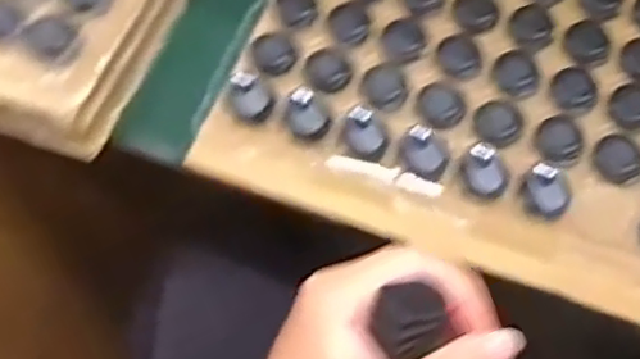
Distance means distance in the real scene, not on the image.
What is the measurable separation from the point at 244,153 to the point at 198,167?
2.9cm

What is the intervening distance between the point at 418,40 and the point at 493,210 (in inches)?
4.90

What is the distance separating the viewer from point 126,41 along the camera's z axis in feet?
1.666

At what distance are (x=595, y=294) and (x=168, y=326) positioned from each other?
1.201 ft

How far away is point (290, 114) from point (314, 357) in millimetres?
217

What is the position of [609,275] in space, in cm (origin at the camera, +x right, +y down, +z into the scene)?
(16.5, 5.5, 44.3)

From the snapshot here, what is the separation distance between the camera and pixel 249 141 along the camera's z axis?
49.1 cm

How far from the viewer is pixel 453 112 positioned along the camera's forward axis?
0.489 m

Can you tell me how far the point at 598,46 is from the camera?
490 millimetres

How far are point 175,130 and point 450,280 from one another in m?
0.273

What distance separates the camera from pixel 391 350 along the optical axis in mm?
296

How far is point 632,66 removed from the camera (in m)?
0.481

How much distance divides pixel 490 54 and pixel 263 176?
0.530ft

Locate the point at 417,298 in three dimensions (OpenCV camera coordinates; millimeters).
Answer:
(36, 43, 292)

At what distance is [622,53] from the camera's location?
19.11 inches

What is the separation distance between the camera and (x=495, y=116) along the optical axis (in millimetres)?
484

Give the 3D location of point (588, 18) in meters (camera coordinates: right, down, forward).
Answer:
(0.173, -0.104, 0.497)

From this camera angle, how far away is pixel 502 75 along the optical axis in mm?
494
